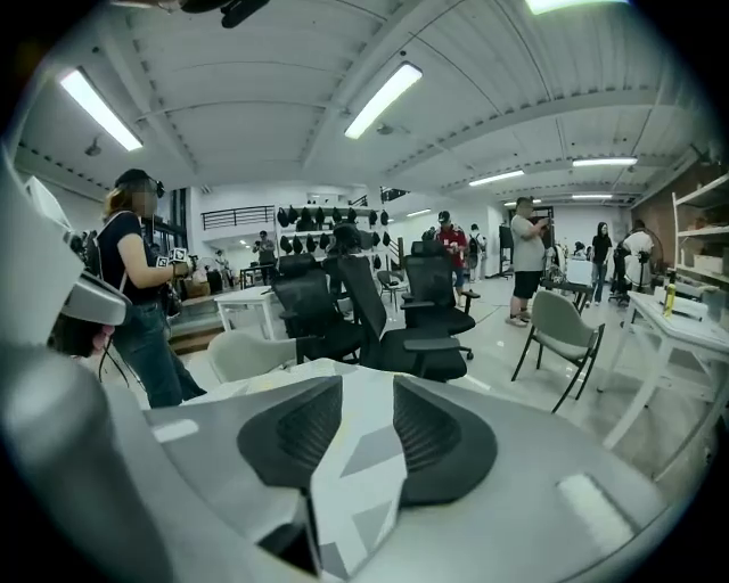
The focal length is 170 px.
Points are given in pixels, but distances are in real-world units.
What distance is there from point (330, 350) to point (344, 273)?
57.0 centimetres

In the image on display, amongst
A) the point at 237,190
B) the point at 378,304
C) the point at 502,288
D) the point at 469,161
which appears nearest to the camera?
the point at 378,304

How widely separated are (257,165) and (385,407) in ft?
12.58

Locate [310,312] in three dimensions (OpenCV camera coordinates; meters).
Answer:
(-0.453, 0.182, 1.437)

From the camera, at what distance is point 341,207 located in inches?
105.43

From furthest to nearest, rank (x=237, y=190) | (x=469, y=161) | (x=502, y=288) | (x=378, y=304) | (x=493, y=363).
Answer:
(x=237, y=190) > (x=502, y=288) > (x=469, y=161) > (x=493, y=363) > (x=378, y=304)

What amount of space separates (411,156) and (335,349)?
369.1cm

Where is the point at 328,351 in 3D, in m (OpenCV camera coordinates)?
(-0.218, 0.379, 1.044)

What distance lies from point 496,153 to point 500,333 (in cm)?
335.0

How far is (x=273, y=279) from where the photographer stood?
1.39 metres

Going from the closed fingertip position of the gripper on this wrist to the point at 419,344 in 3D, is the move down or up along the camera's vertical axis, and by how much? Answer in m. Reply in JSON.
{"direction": "down", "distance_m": 0.170}

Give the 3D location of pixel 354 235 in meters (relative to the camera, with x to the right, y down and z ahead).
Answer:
(-0.037, -0.255, 0.755)

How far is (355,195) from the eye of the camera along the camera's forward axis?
812.6 centimetres

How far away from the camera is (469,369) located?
1320 mm

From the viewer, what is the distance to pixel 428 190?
4.30 metres

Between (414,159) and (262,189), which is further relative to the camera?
(262,189)

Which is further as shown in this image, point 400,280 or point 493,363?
point 400,280

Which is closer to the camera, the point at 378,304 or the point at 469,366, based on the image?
the point at 378,304

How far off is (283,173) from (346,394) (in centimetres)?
374.1

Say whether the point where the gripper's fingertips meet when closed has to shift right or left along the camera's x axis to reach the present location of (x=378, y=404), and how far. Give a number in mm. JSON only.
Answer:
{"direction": "right", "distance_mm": 40}

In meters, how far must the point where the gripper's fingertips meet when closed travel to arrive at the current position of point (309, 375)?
0.40

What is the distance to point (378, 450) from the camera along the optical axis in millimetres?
223

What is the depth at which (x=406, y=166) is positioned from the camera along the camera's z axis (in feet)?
10.03

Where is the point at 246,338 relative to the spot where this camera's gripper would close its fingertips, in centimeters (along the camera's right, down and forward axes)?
(-53.2, 16.6, 58.6)

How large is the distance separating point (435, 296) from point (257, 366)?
1554 millimetres

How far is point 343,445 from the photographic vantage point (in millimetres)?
238

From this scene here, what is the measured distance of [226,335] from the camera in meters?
0.61
